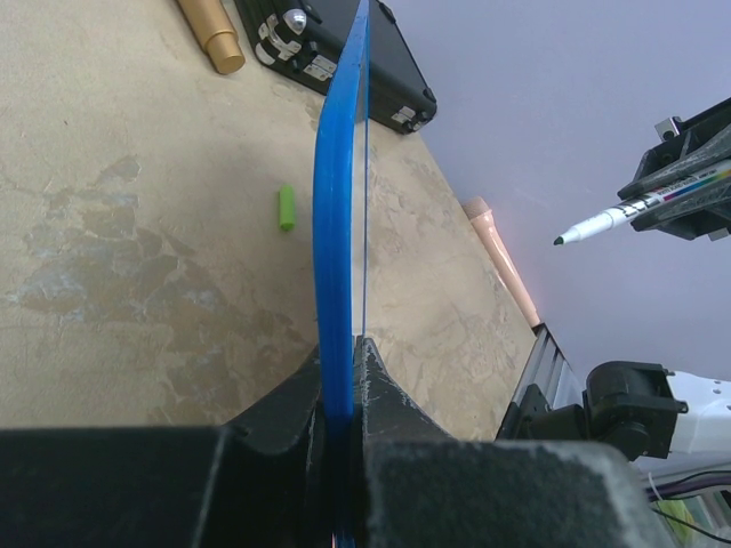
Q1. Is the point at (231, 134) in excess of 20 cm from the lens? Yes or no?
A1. Yes.

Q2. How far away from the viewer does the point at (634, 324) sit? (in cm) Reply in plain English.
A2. Roughly 69.1 cm.

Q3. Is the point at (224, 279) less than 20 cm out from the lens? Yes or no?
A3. No.

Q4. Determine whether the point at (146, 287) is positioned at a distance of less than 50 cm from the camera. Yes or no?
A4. Yes.

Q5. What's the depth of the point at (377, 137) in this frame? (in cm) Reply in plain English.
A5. 58.3 cm from the camera.

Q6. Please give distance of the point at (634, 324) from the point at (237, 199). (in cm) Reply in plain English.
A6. The distance is about 64.1 cm.

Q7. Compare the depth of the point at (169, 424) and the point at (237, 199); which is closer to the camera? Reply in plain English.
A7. The point at (169, 424).

